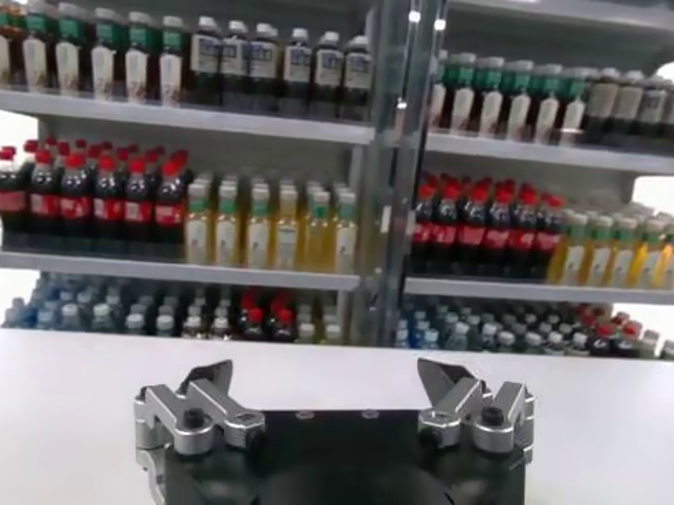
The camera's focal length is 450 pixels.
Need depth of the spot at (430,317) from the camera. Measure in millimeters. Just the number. 1337
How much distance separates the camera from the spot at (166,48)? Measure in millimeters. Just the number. 987
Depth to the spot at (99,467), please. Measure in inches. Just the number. 13.6
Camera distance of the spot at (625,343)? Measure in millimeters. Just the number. 1300
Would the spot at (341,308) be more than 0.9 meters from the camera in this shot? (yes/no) Yes.
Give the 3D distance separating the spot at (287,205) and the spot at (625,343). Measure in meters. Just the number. 1.004
